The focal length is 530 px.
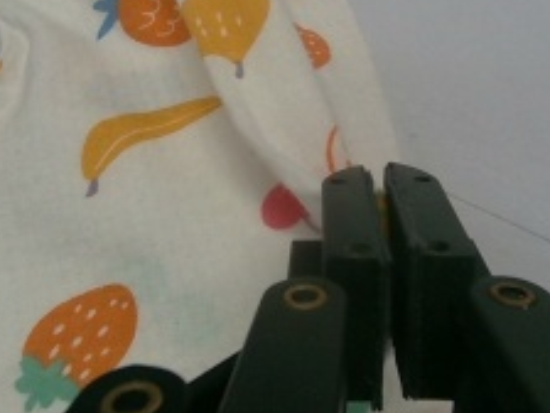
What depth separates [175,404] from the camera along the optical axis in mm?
59

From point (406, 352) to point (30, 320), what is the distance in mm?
102

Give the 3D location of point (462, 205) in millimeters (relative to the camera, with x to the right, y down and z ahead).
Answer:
(55, 0, 152)

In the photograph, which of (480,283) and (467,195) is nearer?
(480,283)

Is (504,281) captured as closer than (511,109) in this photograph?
Yes

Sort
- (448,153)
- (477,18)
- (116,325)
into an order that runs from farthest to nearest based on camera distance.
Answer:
(477,18) > (448,153) > (116,325)

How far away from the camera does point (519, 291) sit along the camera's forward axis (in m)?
0.07

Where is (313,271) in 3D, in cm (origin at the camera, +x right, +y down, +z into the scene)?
(0.6, 1.0, 8.7)

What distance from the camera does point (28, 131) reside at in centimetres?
18.0

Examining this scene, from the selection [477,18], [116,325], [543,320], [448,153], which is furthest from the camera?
[477,18]

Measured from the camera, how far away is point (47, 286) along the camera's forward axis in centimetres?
14.9

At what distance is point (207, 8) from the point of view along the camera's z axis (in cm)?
17.6

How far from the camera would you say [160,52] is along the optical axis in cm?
18.4

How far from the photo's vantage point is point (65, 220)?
6.39 inches

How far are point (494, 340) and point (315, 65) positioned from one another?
133mm

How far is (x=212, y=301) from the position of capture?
0.453 feet

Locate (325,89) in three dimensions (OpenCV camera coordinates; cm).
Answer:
(1.7, -3.8, 17.3)

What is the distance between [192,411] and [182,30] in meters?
0.15

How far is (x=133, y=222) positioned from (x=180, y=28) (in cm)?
7.3

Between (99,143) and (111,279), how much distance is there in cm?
4.9

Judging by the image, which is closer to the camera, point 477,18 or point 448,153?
point 448,153

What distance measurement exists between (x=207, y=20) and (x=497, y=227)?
0.11 metres

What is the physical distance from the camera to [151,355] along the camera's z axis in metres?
0.13
